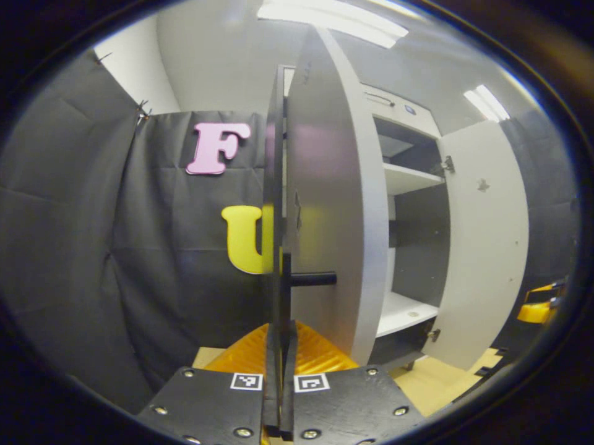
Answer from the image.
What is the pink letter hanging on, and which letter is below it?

The pink F is on the black curtain, with the yellow U below it.

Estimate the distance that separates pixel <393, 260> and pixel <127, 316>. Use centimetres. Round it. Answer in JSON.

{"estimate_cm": 38}

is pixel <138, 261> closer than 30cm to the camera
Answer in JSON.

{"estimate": true}

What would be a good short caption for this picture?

Robot gripper in front of an open cabinet

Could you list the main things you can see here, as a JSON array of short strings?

["pink letter F", "yellow letter U", "black curtain", "open cabinet", "black gripper", "square black-and-white markers", "ceiling lights"]

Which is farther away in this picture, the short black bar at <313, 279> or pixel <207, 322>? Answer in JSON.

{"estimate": "pixel <207, 322>"}

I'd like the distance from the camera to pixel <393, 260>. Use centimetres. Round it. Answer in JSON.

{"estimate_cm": 22}

